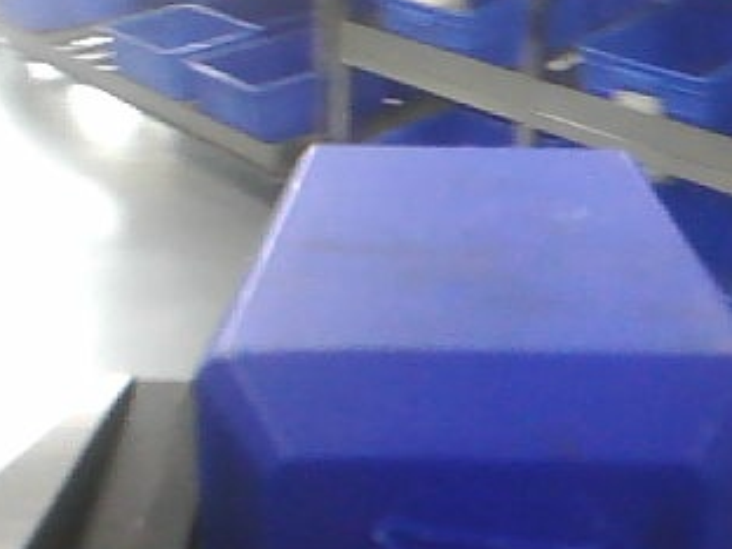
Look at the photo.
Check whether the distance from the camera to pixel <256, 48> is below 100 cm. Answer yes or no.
no
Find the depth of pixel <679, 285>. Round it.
approx. 10 cm
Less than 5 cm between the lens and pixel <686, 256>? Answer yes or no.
no
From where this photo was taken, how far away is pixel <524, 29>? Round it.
approx. 241 cm
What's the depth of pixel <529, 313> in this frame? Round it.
approx. 9 cm
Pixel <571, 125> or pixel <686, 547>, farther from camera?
pixel <571, 125>
